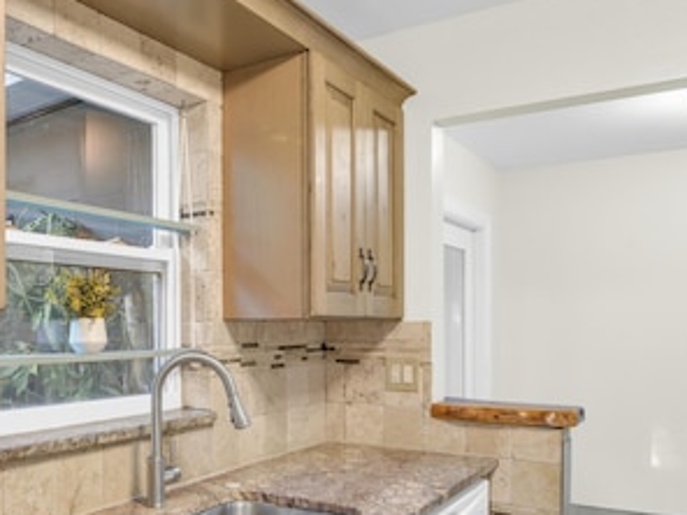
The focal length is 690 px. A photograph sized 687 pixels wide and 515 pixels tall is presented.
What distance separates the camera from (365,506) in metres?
1.75

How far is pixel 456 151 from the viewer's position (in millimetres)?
4358

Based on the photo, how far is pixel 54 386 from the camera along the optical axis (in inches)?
68.0

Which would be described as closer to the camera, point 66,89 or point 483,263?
point 66,89

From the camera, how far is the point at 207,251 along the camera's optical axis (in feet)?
7.13

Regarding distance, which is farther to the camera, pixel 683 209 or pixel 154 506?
pixel 683 209

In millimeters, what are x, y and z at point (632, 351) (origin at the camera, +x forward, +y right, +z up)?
(4760, 1773, -617)

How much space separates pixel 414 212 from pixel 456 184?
1.60 metres

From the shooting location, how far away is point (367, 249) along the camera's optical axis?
2.43m

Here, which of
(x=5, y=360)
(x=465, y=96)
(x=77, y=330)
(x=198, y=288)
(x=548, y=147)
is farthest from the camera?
(x=548, y=147)

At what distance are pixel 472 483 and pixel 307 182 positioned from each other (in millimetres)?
1086

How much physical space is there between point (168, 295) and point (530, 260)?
11.3 feet

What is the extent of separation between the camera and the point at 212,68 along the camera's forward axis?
2212 mm

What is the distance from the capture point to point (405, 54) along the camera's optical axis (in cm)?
281

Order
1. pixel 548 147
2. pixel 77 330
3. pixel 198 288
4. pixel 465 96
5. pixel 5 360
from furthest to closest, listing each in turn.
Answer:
pixel 548 147
pixel 465 96
pixel 198 288
pixel 77 330
pixel 5 360

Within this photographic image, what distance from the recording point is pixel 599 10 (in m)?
2.55

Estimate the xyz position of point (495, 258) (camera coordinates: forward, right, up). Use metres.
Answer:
(5.08, 1.00, -0.03)

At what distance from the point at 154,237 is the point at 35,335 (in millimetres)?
550

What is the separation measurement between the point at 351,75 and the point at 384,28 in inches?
20.2

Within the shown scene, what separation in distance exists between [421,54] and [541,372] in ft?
9.37

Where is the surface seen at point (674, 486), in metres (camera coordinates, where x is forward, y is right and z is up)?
(4.58, 1.97, -1.42)

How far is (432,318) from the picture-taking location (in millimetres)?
2715

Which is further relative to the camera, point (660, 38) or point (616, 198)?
point (616, 198)
